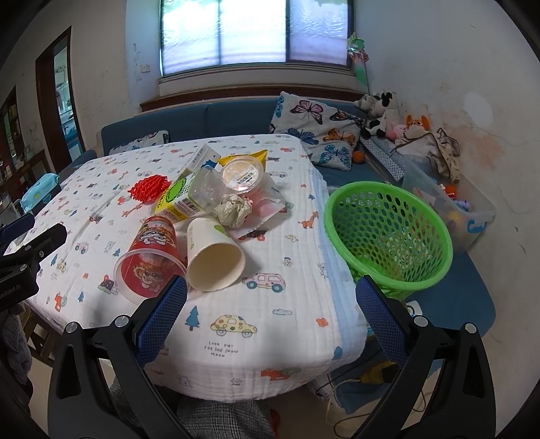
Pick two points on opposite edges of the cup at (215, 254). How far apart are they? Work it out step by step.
Physical size ≈ 6.5 cm
Endpoints: (187, 254), (245, 254)
Size in the image = 245 - 187 = 58 px
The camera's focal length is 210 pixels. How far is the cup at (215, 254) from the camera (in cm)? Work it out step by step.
Depth = focal length × physical size / size in the image = 210 × 6.5 / 58 = 23.5 cm
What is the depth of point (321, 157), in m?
1.173
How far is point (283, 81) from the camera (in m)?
1.728
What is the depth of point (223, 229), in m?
0.258
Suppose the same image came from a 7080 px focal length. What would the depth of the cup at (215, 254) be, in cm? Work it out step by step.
Depth = focal length × physical size / size in the image = 7080 × 6.5 / 58 = 793.4 cm
